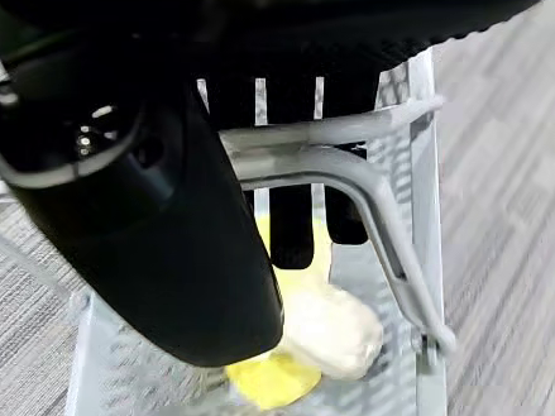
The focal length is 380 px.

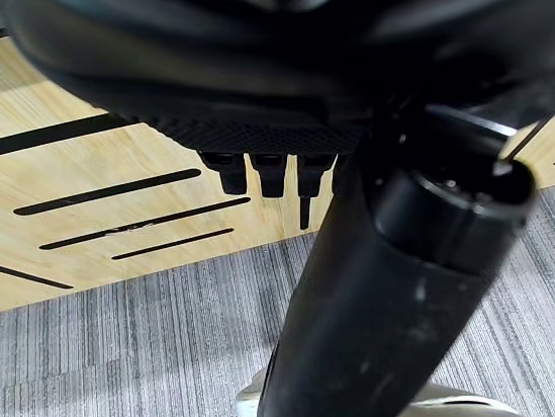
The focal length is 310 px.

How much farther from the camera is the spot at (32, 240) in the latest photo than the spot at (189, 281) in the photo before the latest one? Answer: 333 mm.
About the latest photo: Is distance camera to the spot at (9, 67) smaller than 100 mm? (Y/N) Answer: N.
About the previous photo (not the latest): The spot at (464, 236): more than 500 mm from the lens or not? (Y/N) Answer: Y.
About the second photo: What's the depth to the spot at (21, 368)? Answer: 639 mm.
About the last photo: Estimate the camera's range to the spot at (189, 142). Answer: 84 mm.
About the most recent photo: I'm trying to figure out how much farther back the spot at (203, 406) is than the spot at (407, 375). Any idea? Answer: 513 mm.
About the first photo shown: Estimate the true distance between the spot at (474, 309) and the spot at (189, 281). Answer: 645 mm.
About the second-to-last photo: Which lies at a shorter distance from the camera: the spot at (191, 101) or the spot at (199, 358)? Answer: The spot at (191, 101).
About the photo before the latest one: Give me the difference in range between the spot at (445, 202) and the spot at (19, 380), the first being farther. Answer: 122 mm.
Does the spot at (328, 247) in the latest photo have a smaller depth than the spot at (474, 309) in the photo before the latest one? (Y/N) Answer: Y.
